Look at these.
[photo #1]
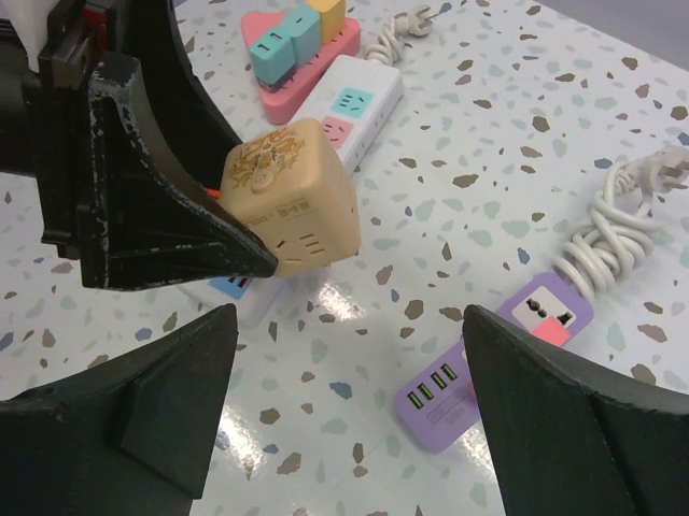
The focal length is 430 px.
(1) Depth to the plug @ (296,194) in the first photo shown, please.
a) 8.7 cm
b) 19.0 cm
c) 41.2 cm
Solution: b
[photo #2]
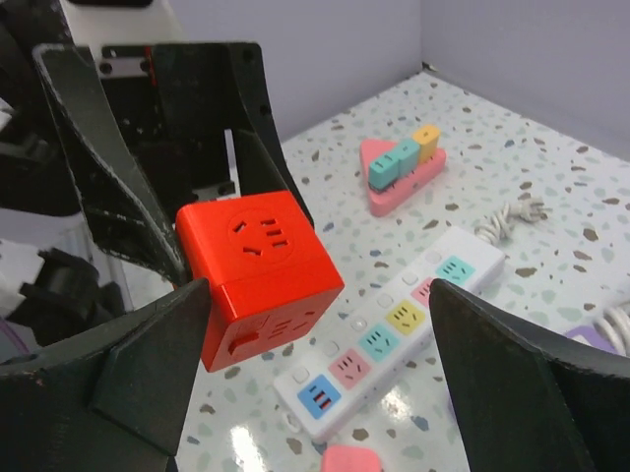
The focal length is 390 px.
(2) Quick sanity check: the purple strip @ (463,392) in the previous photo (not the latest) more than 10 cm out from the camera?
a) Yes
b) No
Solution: a
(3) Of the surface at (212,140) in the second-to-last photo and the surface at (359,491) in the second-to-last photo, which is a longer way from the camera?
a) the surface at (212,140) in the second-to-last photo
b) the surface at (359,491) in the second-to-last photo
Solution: b
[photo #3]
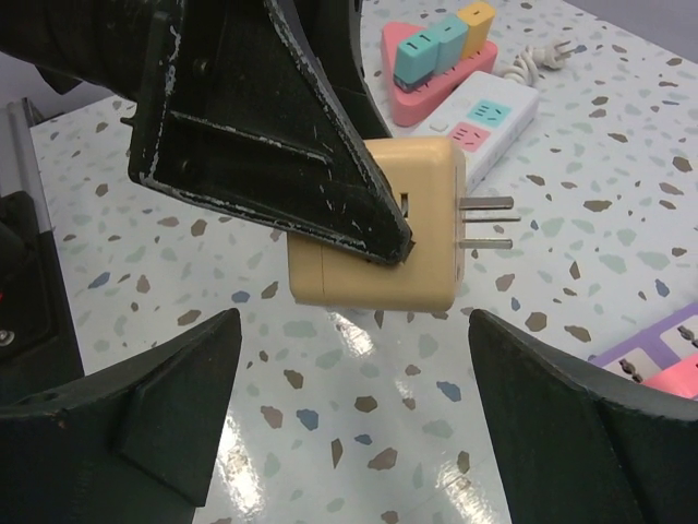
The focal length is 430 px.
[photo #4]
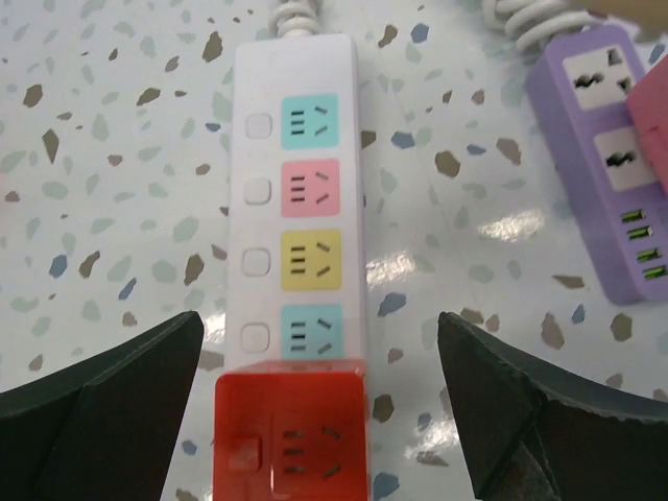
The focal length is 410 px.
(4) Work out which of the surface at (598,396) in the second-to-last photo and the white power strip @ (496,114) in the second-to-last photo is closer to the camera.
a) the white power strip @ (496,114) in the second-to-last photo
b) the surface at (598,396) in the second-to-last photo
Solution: b
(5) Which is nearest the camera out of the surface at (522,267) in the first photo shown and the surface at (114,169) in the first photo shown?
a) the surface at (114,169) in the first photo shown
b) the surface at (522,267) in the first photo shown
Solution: a
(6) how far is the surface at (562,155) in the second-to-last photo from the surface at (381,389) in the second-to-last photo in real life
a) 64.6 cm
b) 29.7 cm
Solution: b
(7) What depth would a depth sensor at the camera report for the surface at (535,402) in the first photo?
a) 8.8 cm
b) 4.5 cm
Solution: a
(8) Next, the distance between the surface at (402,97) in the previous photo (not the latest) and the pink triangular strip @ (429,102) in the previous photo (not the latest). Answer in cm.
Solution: 2.9 cm
